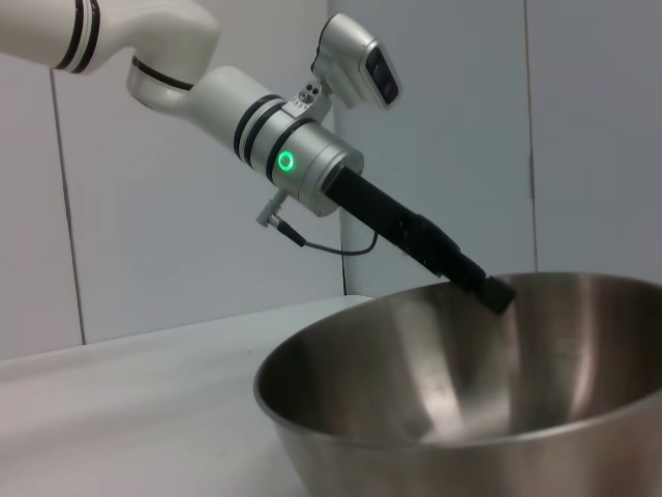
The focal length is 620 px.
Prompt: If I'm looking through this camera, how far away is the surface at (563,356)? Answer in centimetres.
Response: about 38.9 cm

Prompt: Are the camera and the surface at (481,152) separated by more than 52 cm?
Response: yes

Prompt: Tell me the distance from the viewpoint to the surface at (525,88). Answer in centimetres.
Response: about 68.4 cm

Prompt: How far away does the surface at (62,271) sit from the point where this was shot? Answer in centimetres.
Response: about 79.3 cm

